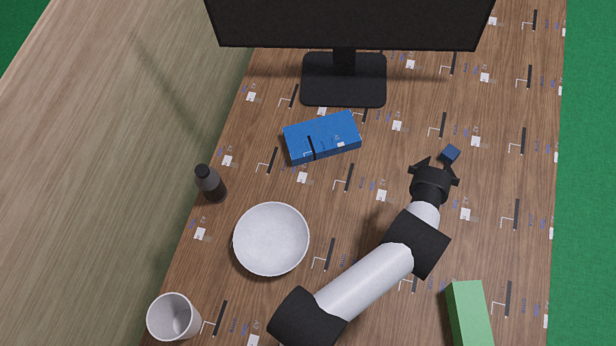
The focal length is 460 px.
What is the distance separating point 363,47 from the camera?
107.1 cm

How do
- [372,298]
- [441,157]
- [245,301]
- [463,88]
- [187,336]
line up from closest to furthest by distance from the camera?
[372,298], [187,336], [245,301], [441,157], [463,88]

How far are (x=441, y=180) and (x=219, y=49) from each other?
1.142 m

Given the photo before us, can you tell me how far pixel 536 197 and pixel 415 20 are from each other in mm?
477

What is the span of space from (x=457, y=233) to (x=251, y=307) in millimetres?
474

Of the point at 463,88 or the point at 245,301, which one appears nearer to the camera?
the point at 245,301

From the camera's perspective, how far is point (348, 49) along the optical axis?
1.096m

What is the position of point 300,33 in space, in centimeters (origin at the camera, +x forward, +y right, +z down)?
(104.3, -1.6, -31.4)

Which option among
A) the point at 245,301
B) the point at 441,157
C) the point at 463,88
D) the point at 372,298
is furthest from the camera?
the point at 463,88

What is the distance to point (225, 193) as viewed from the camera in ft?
3.510

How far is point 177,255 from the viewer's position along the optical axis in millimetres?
1031

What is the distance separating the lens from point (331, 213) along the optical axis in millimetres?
1050

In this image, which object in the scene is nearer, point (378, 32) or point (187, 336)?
point (187, 336)

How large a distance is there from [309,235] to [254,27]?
0.478 meters

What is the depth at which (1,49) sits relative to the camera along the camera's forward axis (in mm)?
2308

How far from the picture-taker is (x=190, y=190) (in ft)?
5.556

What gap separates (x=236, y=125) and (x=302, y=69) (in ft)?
0.748

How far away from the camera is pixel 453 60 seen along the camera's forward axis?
3.949ft

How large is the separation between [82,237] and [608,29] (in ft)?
7.685

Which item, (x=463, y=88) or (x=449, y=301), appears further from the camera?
(x=463, y=88)

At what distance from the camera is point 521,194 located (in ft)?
3.418

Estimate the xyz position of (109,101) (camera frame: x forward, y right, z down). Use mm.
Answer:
(1105, -474, -170)

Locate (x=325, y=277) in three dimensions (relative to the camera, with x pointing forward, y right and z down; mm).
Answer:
(991, 38, 223)
